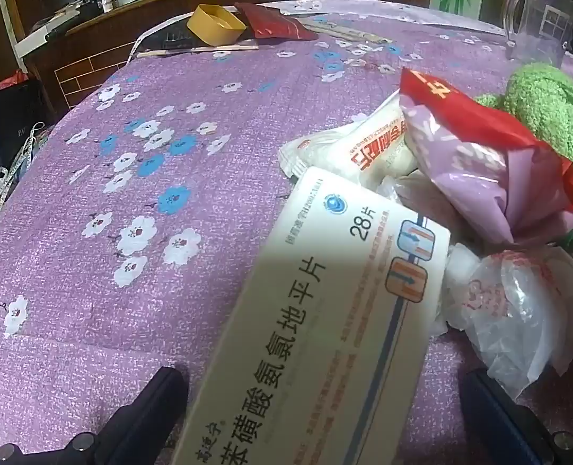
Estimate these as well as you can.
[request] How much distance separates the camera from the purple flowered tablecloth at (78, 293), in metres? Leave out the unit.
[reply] 0.144
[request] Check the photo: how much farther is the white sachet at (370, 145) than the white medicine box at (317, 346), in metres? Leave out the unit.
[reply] 0.083
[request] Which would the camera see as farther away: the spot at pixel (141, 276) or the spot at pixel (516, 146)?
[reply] spot at pixel (141, 276)
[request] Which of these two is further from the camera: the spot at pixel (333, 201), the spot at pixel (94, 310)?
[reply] spot at pixel (94, 310)
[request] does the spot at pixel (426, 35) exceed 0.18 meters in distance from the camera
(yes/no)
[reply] yes
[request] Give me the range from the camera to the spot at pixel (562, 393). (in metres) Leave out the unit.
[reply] 0.086
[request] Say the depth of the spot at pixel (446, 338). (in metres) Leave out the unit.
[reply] 0.112
